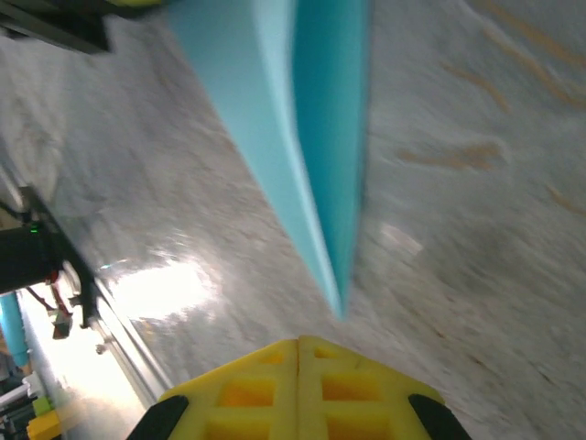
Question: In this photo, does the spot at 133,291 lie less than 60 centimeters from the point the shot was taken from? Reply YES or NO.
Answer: YES

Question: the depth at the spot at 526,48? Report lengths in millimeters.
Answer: around 69 millimeters

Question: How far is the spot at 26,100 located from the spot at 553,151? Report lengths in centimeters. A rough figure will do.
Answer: around 44 centimeters

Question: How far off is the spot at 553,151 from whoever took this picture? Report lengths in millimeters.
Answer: around 69 millimeters

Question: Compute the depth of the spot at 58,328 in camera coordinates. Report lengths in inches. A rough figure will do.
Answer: around 14 inches

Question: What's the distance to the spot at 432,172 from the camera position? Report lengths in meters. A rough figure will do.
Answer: around 0.09 meters

